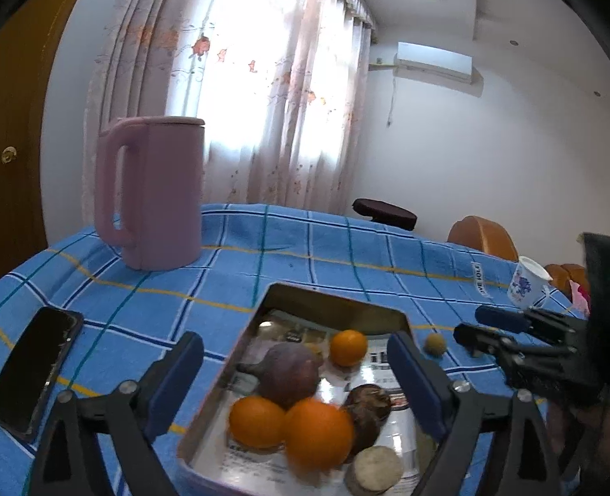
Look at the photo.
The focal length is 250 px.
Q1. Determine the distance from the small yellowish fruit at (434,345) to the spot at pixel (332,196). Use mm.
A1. 2159 millimetres

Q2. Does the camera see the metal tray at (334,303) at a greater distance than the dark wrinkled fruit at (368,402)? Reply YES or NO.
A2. YES

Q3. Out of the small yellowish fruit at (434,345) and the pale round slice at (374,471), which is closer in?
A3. the pale round slice

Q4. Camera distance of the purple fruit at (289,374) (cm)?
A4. 15.1 centimetres

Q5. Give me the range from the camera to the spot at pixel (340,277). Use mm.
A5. 389 millimetres

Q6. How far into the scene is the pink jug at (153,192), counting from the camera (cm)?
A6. 27.8 centimetres

